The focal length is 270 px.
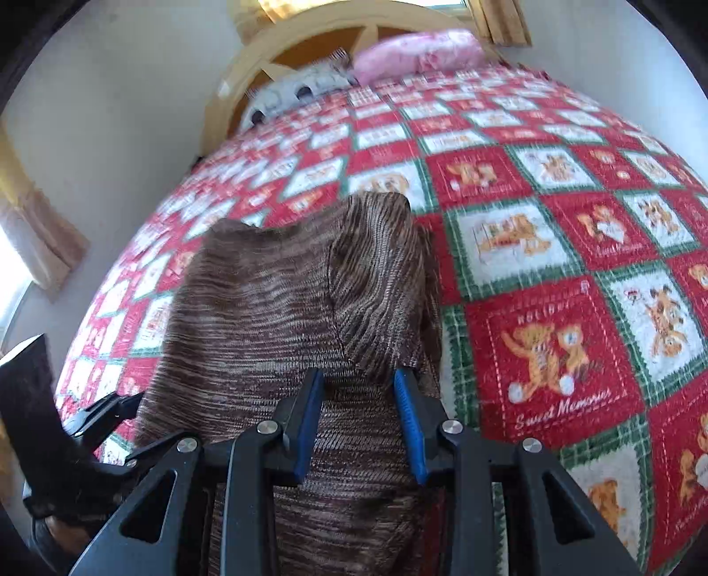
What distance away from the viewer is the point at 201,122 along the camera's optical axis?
4.075 ft

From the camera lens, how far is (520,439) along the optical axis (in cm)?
9.4

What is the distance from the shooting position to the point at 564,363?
106mm

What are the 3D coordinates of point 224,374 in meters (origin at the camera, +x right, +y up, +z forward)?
(-0.076, -0.040, 0.139)

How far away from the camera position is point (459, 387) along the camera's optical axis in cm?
12.1

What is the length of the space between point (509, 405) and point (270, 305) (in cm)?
13.7

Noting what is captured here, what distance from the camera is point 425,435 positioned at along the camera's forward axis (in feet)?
0.23

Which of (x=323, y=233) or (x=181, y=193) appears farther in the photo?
(x=181, y=193)

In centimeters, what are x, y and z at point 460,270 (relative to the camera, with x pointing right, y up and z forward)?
(6.7, 2.2, 16.6)

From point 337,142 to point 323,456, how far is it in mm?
454

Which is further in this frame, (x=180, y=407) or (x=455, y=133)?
(x=455, y=133)

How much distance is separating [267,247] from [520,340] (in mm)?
176

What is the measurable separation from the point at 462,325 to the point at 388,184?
0.17 metres

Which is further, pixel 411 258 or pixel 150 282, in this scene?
pixel 150 282

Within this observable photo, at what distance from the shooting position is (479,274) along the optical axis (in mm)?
159

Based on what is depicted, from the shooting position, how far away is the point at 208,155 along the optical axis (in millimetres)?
1423

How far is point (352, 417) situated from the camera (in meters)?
0.11
